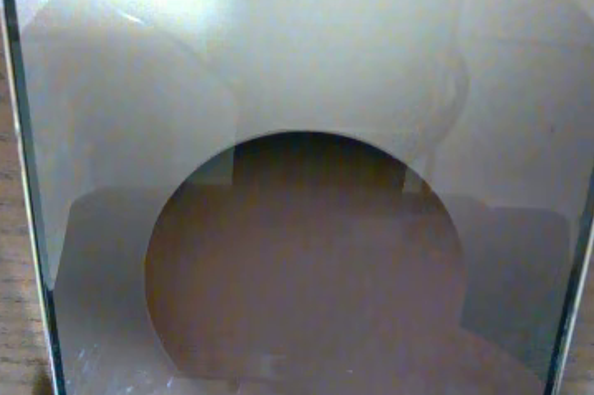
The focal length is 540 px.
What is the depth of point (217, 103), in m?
0.073
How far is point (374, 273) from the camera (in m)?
0.081
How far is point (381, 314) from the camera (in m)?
0.083
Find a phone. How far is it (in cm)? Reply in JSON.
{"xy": [316, 118], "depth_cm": 7.3}
